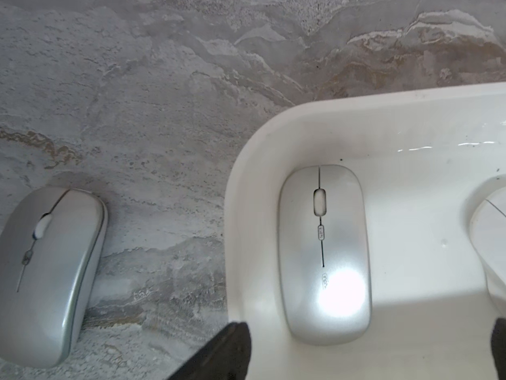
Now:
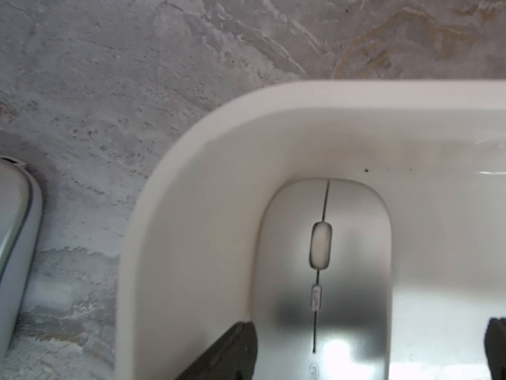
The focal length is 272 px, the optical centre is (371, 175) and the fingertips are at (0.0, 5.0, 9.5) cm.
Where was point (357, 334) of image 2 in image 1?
[349, 252]
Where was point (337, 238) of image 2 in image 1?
[329, 196]
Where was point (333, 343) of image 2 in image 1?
[335, 259]
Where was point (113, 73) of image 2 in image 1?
[160, 120]
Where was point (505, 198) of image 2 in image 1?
[425, 163]
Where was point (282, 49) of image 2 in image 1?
[279, 93]
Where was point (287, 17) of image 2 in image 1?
[280, 73]
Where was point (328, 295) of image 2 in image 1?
[328, 230]
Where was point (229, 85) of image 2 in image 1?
[245, 119]
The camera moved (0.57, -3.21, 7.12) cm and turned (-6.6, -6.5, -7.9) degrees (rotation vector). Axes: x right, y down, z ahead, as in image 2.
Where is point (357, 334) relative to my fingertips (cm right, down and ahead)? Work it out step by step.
In image 1: (349, 252)
Lens distortion: small
Without the rotation = (349, 252) rotated by (6.6, 6.5, 7.9) degrees = (372, 217)
Disparity in y = 217 - 334 = -117 px
Pixels from centre = 217 - 175 = 42 px
Depth = (focal length * move down - pixels from centre * move ahead) / disparity = (272 * (-3.21) - 42 * 7.12) / (-117) = (-873.12 - 299.04) / (-117) = -1172.16 / (-117) = 10.0 cm
Right of the camera ~ -0.5 cm
Down from the camera ~ 5.5 cm
Offset = (right, down, depth) - fingertips = (-0.5, 5.5, 10.0) - (0.0, 5.0, 9.5) = (-0.5, 0.5, 0.5) cm
If I closed now, would that point be between the fingertips? yes
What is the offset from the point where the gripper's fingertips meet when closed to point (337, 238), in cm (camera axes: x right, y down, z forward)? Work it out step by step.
In image 1: (329, 196)
Lens distortion: small
Without the rotation = (329, 196) rotated by (6.6, 6.5, 7.9) degrees = (360, 161)
Disparity in y = 161 - 238 = -77 px
Pixels from centre = 161 - 175 = -14 px
Depth = (focal length * move down - pixels from centre * move ahead) / disparity = (272 * (-3.21) - (-14) * 7.12) / (-77) = (-873.12 - (-99.68)) / (-77) = -773.44 / (-77) = 10.0 cm
Right of the camera = (x - centre x) * depth / focal length = (337 - 371) * 10.0 / 272 = -1.2 cm
Down from the camera = (y - centre y) * depth / focal length = (238 - 175) * 10.0 / 272 = 2.3 cm
Offset = (right, down, depth) - fingertips = (-1.2, 2.3, 10.0) - (0.0, 5.0, 9.5) = (-1.2, -2.7, 0.5) cm
If I closed now, would that point be between the fingertips? no
